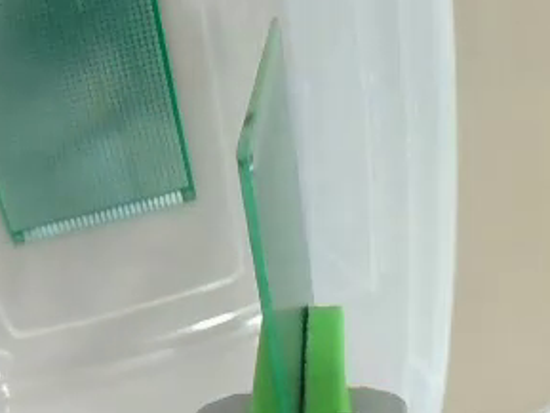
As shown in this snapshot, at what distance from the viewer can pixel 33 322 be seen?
300 millimetres

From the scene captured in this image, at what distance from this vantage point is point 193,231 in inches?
11.95

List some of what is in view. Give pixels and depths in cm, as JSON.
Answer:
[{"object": "box", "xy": [410, 58], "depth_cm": 19.3}]

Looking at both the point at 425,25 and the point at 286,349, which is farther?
the point at 425,25

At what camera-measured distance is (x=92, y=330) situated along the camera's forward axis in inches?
12.25

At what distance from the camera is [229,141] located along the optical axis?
289mm

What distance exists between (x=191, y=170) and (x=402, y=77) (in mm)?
118

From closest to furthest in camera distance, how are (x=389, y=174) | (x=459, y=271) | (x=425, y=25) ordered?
1. (x=425, y=25)
2. (x=389, y=174)
3. (x=459, y=271)

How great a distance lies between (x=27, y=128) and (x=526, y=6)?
0.231 meters

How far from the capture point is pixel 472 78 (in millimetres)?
314

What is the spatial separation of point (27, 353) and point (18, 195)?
0.084 meters

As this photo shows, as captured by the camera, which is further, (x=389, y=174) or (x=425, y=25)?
(x=389, y=174)

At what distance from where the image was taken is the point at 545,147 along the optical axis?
348 millimetres

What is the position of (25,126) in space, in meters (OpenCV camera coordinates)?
(-0.098, -0.031, 0.258)

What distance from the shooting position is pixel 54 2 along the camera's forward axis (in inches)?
9.42

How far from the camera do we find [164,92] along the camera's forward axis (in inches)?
10.59

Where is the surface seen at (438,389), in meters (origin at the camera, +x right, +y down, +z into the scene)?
(0.061, 0.068, 0.245)

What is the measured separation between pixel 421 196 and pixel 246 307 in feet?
0.467
